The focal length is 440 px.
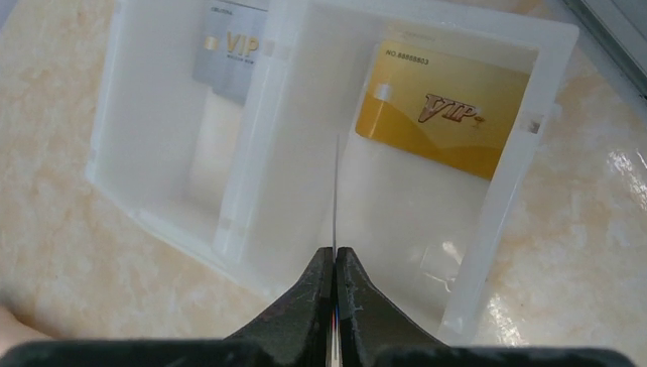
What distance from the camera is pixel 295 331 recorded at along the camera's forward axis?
0.078 meters

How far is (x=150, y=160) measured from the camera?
30.7 centimetres

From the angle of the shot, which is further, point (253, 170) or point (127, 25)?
point (127, 25)

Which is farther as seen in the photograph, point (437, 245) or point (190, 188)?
point (190, 188)

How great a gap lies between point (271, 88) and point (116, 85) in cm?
11.5

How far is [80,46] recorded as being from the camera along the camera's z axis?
40.4cm

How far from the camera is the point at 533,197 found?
0.224m

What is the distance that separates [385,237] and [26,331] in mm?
392

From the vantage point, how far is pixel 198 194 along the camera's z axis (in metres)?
0.339

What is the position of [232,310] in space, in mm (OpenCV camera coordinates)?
(-69, 96, 332)

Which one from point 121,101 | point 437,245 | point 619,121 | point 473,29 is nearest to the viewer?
point 473,29

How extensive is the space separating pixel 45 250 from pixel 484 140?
0.438 m

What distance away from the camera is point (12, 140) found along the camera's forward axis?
0.466 meters

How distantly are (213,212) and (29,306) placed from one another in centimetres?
28.9

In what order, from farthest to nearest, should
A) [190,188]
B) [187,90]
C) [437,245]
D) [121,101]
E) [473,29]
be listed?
[190,188], [187,90], [121,101], [437,245], [473,29]

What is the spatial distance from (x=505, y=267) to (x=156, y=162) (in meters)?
0.238

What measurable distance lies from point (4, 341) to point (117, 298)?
0.136 metres

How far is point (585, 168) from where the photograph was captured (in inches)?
8.33

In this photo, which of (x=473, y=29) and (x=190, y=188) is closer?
(x=473, y=29)

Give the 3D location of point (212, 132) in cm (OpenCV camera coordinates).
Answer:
(-8.2, -3.7, 32.8)

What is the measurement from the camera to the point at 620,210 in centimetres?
20.5

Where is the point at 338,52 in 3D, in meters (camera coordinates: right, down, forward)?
(0.008, -0.067, 0.226)

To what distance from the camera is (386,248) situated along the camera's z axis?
264mm
